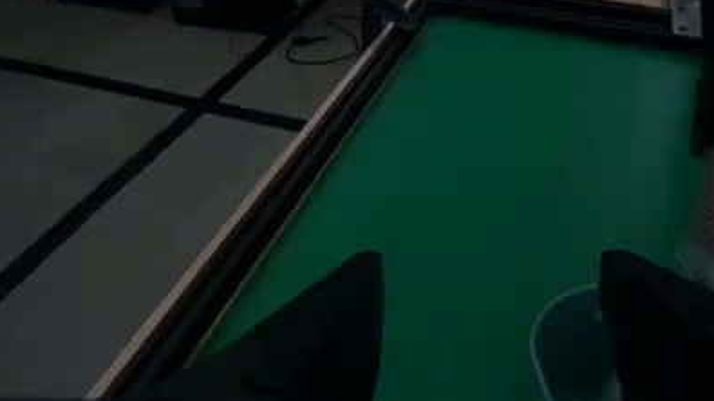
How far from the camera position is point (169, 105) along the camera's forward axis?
6.923ft

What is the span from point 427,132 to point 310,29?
208.5 centimetres

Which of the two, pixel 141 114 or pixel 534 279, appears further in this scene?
pixel 141 114

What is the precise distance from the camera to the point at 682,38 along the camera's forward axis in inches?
23.63

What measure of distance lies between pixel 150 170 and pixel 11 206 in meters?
0.37

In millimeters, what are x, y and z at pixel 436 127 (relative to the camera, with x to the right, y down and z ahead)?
(72, -66, 523)

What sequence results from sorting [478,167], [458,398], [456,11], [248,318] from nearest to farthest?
[458,398] < [248,318] < [478,167] < [456,11]

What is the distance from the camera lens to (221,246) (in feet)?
1.35

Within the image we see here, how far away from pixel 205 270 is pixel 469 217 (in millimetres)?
188

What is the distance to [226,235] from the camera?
41.7 cm

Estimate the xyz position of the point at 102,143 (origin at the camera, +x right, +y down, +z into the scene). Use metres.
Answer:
(-0.803, -0.183, 1.968)

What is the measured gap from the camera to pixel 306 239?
0.43m

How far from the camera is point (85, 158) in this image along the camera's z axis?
191.6 centimetres

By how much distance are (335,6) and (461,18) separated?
206.8 cm

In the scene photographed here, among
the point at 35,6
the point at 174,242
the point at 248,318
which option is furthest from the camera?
the point at 35,6

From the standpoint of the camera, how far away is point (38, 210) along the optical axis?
68.95 inches

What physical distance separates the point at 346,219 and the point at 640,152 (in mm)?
259

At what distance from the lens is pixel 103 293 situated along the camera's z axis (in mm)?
1505

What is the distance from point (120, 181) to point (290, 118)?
1.811 feet

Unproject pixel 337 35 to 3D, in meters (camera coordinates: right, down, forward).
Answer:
(-0.078, -0.684, 2.426)

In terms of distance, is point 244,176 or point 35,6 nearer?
point 244,176

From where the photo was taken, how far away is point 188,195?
5.739ft
